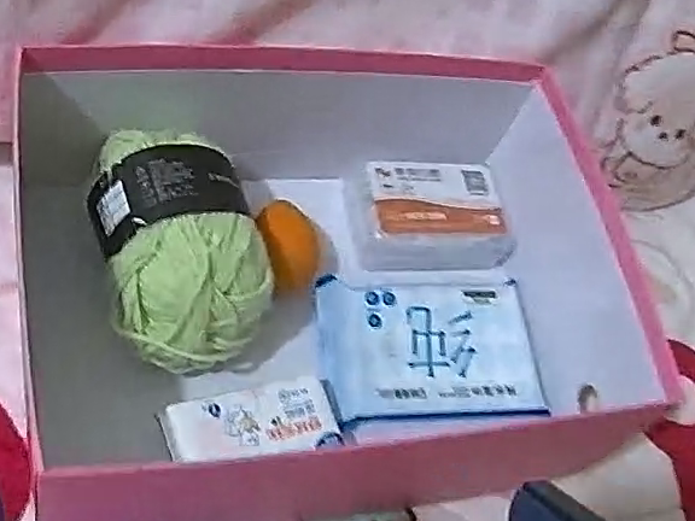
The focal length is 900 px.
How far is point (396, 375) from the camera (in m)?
0.451
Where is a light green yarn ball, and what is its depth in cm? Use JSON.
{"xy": [194, 276], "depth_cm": 39.3}
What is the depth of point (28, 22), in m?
0.397
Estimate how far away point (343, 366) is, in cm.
45.2
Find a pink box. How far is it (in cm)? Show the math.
Position in the image: (296, 118)
Edge pixels: (23, 297), (636, 260)
Size in pixels = sqrt((636 - 23)^2 + (297 - 260)^2) = 614 px
Physical size ≈ 30.5 cm
Distance = focal length * physical size / size in pixels = 900 * 30.5 / 614 = 44.7 cm
